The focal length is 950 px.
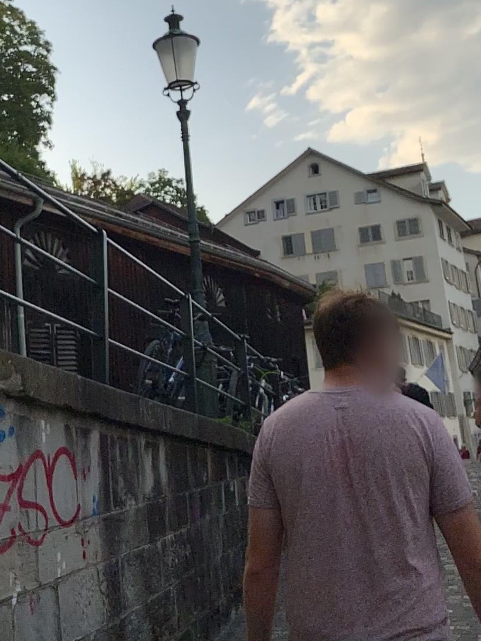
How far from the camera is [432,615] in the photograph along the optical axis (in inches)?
87.9

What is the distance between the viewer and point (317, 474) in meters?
2.29

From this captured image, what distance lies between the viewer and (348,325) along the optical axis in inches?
96.3

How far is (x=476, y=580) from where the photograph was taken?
2212 millimetres

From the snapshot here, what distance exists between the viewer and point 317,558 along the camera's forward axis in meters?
2.27

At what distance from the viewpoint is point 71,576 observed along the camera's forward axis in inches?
170

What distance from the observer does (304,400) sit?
2405 mm

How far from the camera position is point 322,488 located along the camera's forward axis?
2286mm

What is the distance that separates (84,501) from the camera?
456 centimetres
